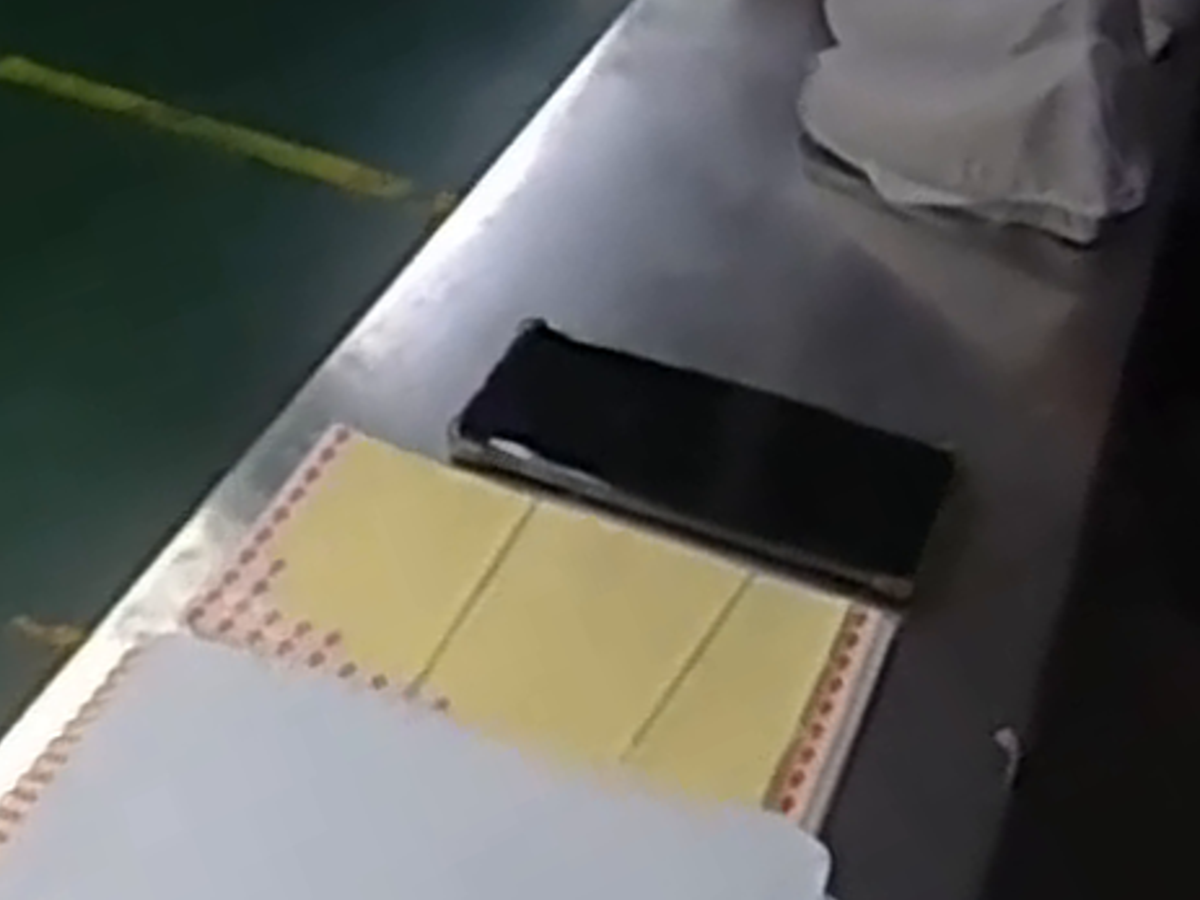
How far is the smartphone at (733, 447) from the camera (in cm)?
68.8
